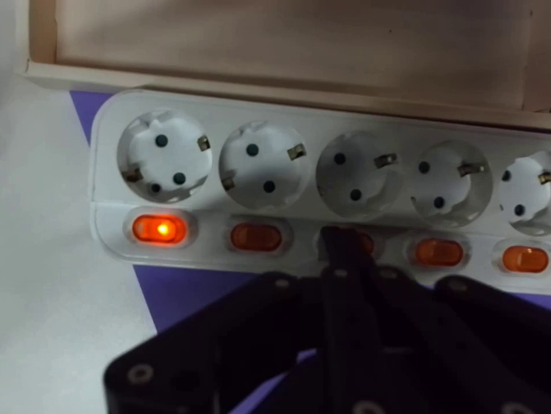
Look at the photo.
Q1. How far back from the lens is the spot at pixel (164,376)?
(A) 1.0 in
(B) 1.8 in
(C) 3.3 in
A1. (C) 3.3 in

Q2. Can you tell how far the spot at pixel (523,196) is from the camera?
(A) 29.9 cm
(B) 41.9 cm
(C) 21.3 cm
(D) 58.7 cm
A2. (C) 21.3 cm

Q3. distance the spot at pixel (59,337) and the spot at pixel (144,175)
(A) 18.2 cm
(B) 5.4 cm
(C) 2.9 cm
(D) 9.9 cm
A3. (D) 9.9 cm

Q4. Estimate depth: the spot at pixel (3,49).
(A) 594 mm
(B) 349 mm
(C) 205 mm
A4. (C) 205 mm

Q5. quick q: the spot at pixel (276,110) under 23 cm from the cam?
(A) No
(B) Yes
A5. (B) Yes

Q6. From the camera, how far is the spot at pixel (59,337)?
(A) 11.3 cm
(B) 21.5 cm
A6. (B) 21.5 cm

